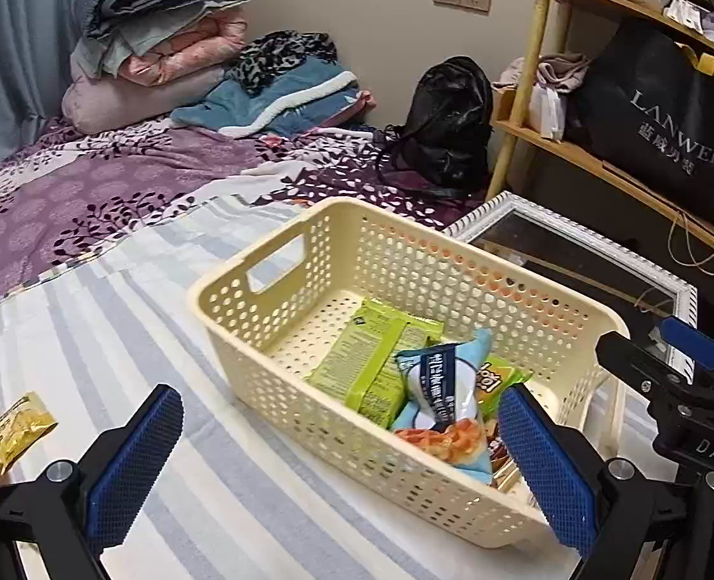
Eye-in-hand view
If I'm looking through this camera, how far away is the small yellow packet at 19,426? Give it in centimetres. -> 23.3 centimetres, roughly.
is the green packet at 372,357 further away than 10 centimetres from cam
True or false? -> True.
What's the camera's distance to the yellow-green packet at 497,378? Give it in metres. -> Somewhere near 0.295 metres.
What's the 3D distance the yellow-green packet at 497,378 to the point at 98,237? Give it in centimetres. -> Approximately 69.5 centimetres.
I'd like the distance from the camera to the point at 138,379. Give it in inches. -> Close to 12.2 inches.
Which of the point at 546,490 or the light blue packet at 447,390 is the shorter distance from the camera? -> The point at 546,490, by the look of it.
